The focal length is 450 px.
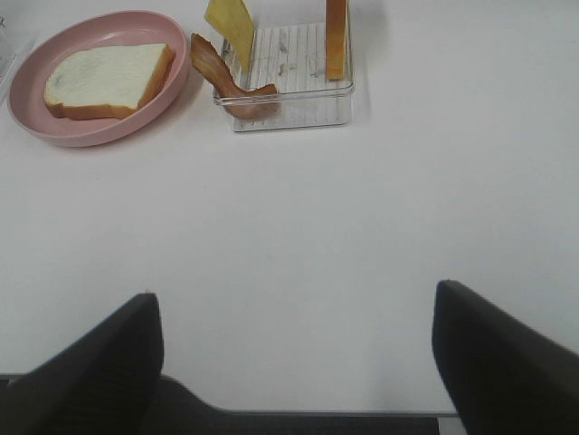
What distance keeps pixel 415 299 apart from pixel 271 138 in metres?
0.209

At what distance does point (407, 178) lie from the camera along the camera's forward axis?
40.0 cm

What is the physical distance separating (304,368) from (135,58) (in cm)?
38.3

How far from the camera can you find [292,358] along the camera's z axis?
32.5cm

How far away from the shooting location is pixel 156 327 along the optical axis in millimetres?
115

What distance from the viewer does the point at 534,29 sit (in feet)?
1.600

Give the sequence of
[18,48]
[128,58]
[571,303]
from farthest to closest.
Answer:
[18,48] → [128,58] → [571,303]

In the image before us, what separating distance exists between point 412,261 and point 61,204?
32.8cm

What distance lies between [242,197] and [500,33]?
0.332 m

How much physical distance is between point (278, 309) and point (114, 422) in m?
0.261

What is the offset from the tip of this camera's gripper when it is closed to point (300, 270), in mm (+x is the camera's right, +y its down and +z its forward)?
(9, 25, 243)

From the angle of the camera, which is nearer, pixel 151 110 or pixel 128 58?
pixel 151 110

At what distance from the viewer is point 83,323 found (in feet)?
1.192

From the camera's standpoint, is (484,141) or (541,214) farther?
(484,141)

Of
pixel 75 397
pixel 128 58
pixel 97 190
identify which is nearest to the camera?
pixel 75 397

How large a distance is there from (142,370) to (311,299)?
252 millimetres

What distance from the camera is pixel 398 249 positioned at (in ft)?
1.190

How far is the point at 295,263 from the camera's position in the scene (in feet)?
1.207

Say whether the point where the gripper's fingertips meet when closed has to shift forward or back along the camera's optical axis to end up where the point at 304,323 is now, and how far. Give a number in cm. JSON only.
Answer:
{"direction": "forward", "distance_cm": 21.8}

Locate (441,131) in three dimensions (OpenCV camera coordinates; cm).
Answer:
(14.2, -6.4, 42.6)

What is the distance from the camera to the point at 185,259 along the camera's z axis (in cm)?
38.4

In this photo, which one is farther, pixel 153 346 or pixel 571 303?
pixel 571 303

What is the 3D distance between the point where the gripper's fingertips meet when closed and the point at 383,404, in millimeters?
217

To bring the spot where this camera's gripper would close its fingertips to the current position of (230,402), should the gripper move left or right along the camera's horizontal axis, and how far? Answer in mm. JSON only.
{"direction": "left", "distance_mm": 41}

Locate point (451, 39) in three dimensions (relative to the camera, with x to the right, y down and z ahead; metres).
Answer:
(0.177, -0.176, 0.497)

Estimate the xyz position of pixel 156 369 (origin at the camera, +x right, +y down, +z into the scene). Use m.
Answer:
(-0.033, 0.042, 0.115)

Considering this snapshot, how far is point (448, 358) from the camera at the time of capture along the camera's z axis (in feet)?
0.364
